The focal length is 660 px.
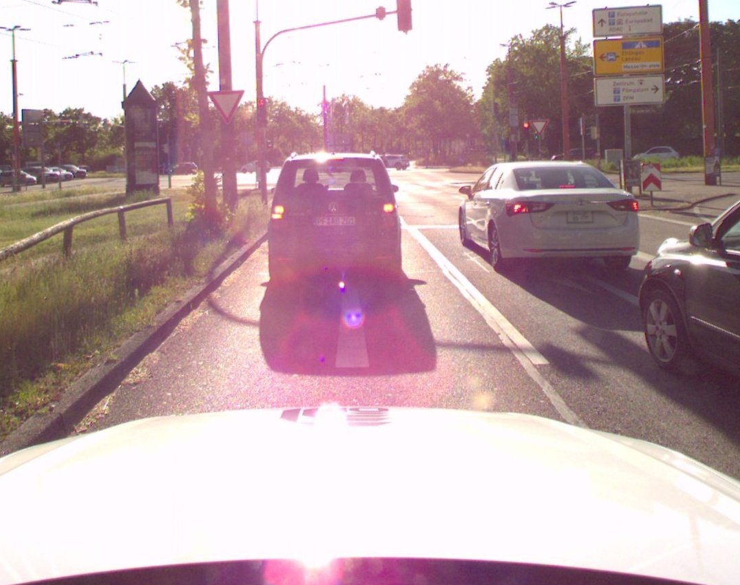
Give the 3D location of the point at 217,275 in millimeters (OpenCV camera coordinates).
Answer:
(-1914, -207, 8216)

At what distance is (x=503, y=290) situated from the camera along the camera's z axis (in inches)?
313

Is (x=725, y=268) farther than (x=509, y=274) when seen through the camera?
No

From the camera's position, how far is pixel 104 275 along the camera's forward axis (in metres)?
7.54

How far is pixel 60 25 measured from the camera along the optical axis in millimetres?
20707

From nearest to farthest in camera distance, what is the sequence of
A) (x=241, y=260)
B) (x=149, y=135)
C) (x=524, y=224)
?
(x=524, y=224) < (x=241, y=260) < (x=149, y=135)

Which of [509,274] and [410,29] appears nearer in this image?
[509,274]

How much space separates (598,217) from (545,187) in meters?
0.73

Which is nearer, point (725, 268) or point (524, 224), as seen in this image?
point (725, 268)

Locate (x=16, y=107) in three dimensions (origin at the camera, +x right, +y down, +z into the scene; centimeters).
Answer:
(-2745, -1374, 4782)

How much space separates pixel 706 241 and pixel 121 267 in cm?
611

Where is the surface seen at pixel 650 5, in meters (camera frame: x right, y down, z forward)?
(9.22, -9.30, 21.18)

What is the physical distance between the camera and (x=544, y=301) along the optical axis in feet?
24.0

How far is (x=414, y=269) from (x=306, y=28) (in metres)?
10.7

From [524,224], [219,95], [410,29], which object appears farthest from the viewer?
[410,29]

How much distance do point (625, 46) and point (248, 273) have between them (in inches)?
706

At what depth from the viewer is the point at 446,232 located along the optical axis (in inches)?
541

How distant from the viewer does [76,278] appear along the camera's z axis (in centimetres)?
704

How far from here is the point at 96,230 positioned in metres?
13.9

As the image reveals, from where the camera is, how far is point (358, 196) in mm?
8076

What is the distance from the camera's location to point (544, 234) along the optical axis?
8341 millimetres

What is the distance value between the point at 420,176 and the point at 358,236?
39.0m

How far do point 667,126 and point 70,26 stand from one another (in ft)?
196
